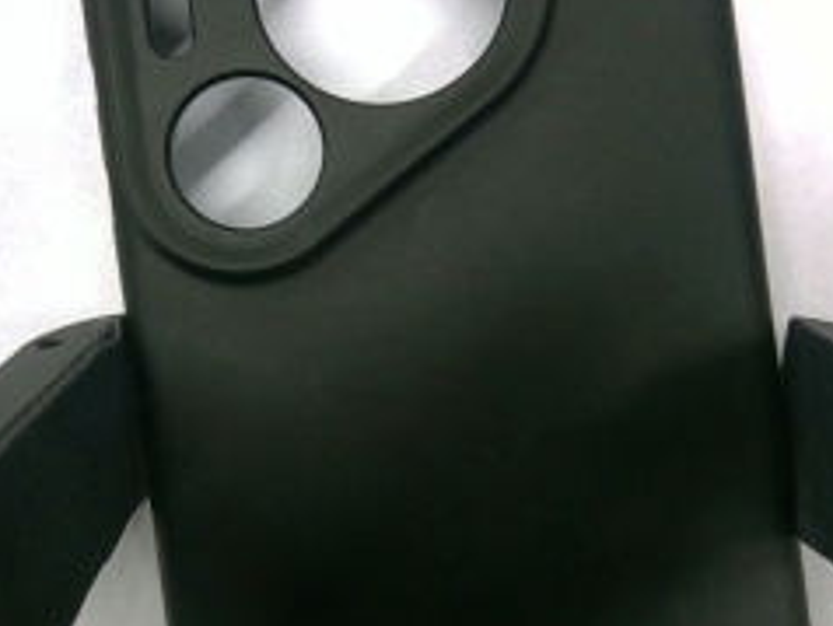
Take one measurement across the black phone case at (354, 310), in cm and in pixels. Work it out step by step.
Actual size ≈ 7.0 cm
Edge pixels: (134, 338), (760, 260)
Size in the image = √((760 − 134)² + (338 − 260)²) = 631 px
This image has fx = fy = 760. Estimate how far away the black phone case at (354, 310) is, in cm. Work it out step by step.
Distance from the camera = focal length × actual size / size in the image = 760 × 7.0 / 631 = 8.4 cm
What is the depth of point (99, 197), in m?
0.101
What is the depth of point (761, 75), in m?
0.101
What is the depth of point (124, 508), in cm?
8.2
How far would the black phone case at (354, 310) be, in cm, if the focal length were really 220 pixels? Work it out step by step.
Distance from the camera = focal length × actual size / size in the image = 220 × 7.0 / 631 = 2.4 cm
